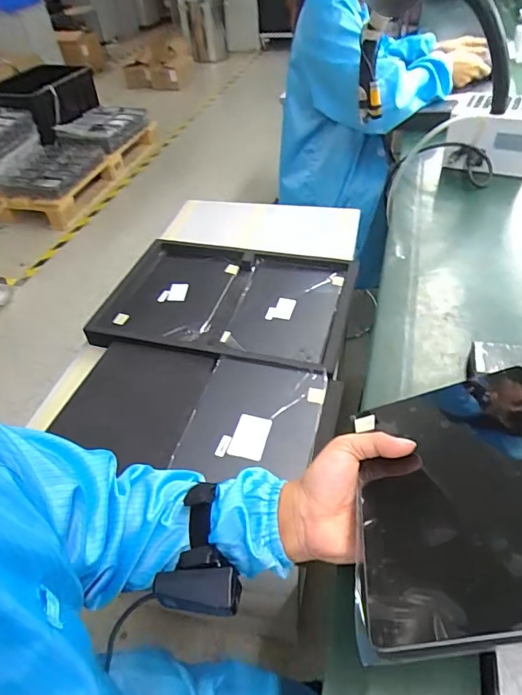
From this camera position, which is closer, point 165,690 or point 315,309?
point 165,690

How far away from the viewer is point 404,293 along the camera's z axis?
2.059 ft

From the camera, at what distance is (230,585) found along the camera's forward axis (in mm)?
360

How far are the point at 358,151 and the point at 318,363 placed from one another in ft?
2.331

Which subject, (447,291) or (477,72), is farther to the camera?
(477,72)

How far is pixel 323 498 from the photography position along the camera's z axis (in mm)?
376

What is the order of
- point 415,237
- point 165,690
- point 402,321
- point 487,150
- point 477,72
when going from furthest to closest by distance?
1. point 477,72
2. point 487,150
3. point 415,237
4. point 402,321
5. point 165,690

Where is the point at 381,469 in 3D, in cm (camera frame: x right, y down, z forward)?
(10.7, 10.8, 39.2)

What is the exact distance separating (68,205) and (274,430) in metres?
1.696

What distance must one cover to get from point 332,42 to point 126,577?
3.401ft

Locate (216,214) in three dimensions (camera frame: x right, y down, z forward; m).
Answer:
(-0.108, -0.327, 1.089)

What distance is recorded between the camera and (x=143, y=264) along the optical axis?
0.873 meters

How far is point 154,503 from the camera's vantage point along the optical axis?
40.6 centimetres

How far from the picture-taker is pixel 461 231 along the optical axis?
0.731 meters

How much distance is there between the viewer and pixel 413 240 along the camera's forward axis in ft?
2.345

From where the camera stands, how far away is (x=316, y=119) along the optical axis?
1.094 meters

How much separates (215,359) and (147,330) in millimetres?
140

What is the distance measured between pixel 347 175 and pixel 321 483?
97.9 centimetres

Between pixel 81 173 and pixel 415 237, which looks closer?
pixel 415 237

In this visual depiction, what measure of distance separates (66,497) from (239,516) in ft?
0.456

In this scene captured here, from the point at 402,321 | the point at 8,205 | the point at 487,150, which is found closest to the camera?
the point at 402,321

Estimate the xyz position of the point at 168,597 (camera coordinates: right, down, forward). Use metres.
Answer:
(-0.076, 0.205, 0.363)

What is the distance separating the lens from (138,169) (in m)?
2.457
